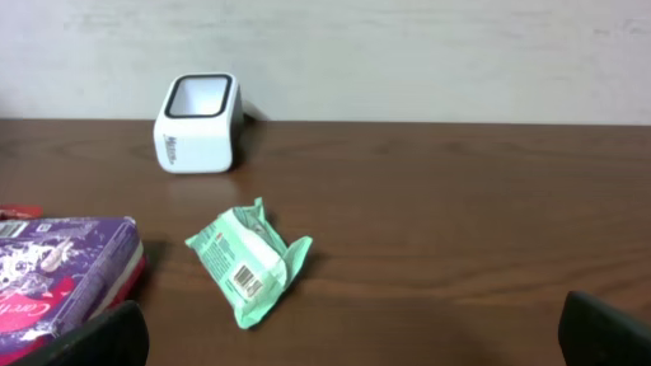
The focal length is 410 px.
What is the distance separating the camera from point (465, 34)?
1.766ft

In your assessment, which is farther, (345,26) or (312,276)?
(345,26)

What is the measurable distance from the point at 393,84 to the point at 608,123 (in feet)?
1.043

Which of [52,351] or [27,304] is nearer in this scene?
[52,351]

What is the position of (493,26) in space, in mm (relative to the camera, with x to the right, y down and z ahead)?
(221, -206, 529)

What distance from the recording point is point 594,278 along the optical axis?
321 millimetres

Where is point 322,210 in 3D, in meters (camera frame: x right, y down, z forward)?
(-0.002, 0.028, 0.423)

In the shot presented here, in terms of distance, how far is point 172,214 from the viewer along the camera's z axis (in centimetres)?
43.1

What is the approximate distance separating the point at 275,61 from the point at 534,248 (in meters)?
0.413

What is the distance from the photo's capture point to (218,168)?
0.493 meters

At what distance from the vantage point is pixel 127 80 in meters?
0.623

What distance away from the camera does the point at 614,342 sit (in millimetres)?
72

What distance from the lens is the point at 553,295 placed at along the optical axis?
12.17 inches

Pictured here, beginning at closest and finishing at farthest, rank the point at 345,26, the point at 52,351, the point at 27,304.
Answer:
the point at 52,351 → the point at 27,304 → the point at 345,26

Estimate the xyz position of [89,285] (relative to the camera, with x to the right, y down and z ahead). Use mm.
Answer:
(-154, 67, 275)

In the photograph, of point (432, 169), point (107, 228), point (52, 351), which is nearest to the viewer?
point (52, 351)

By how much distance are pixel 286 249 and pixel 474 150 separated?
0.993 feet

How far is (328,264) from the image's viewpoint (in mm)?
353

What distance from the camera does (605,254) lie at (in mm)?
346

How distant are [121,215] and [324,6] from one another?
354 mm

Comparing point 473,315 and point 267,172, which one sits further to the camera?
point 267,172

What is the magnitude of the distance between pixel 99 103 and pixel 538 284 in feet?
2.116

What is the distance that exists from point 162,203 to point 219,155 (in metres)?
0.083
